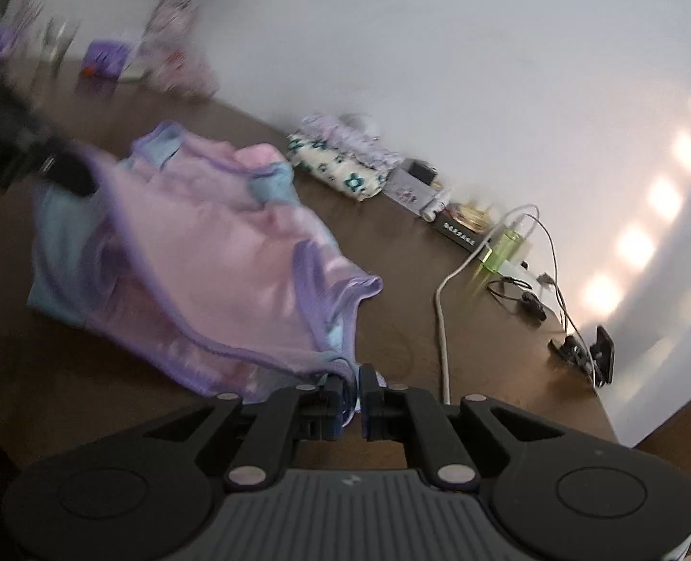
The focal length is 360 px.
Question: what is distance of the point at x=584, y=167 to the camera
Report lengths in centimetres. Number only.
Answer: 64.3

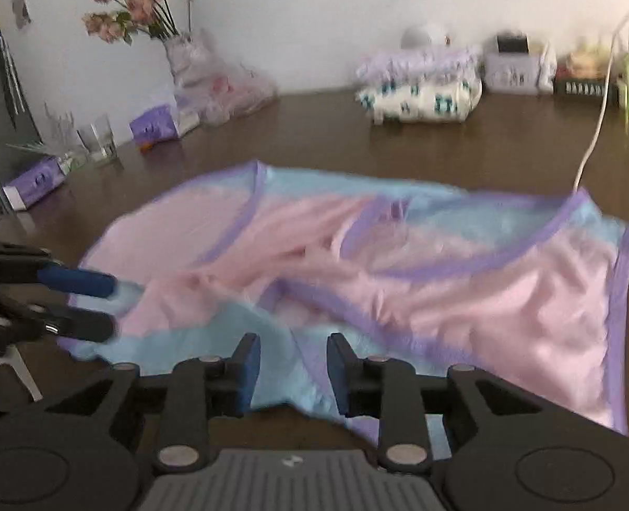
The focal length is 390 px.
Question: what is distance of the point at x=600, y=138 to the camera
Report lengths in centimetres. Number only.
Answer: 35.7

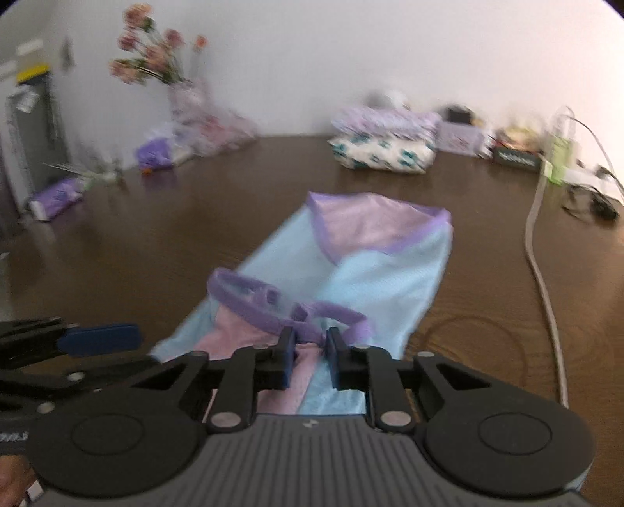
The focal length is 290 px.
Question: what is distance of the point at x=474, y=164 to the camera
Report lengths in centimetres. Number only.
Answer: 46.9

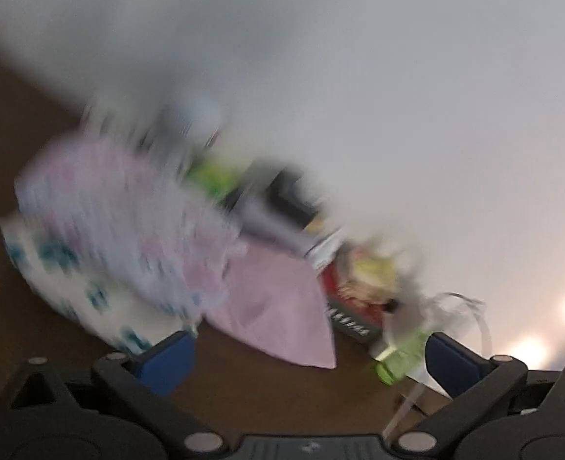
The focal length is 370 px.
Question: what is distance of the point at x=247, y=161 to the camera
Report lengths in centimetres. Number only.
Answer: 47.0

